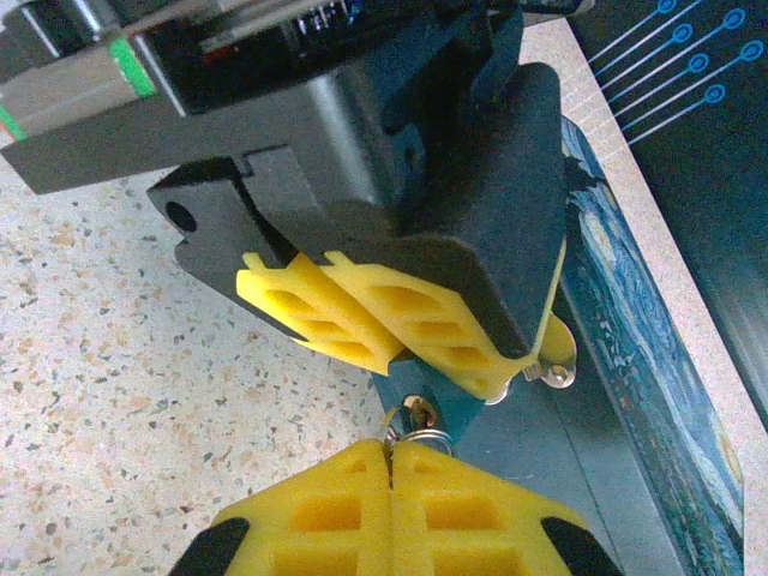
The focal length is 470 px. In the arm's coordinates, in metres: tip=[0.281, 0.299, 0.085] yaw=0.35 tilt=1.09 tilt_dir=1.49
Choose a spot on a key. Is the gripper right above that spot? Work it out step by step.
Key: pixel (415, 424)
Going straight down, the gripper lands at: (242, 492)
Offset right in the image ≈ 0.005 m
Offset up in the image ≈ 0.009 m
Image right, in the arm's axes = (cos(yaw), sin(yaw)) = (cos(0.35), sin(0.35)) = (0.939, 0.343)
Image up, in the arm's axes = (-sin(yaw), cos(yaw)) = (-0.343, 0.939)
Move = offset right · image right + offset up · image up = 0.005 · (0.939, 0.343) + 0.009 · (-0.343, 0.939) = (0.002, 0.010) m
New position = tip + move = (0.281, 0.299) + (0.002, 0.010) = (0.283, 0.309) m
Length of the move = √(0.002² + 0.010²) = 0.010 m
Lined up (within 0.02 m)? 0.010 < 0.02, so yes
